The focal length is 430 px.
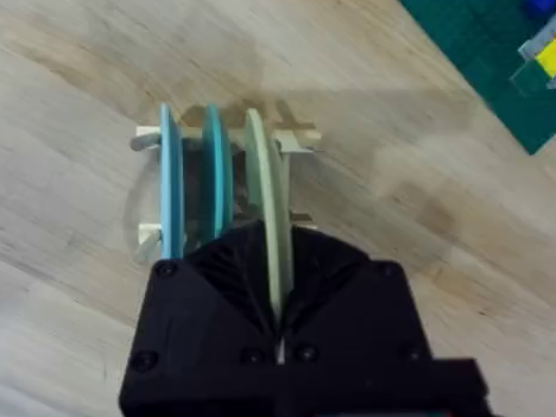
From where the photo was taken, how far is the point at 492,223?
1.125 feet

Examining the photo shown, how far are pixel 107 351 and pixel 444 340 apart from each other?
0.883ft

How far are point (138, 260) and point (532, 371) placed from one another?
0.34 metres

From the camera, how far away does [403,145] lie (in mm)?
323

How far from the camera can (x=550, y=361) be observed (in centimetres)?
37.4

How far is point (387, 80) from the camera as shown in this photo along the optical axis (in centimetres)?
31.2

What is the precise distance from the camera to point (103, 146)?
11.94 inches

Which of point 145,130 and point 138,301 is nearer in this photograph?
point 145,130

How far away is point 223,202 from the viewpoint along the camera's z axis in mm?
215

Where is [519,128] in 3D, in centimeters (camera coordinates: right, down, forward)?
(18.1, -6.0, 32.7)

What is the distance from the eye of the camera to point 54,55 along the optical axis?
0.29 metres

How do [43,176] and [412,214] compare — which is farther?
[412,214]

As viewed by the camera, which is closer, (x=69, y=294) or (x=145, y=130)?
(x=145, y=130)

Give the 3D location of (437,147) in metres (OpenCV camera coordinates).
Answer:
(0.119, -0.046, 0.326)

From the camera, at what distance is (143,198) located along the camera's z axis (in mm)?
313

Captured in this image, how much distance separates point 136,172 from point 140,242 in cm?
5.0

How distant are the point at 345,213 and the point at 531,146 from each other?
0.494 ft

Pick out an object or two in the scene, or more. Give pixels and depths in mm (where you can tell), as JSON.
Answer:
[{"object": "green baseplate", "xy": [482, 54], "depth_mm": 311}, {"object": "cream-yellow plate", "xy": [263, 172]}, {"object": "small wooden dish rack", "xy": [292, 140], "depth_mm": 299}, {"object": "pale light-blue plate", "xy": [170, 172], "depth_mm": 209}, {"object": "teal plate", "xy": [212, 162]}]
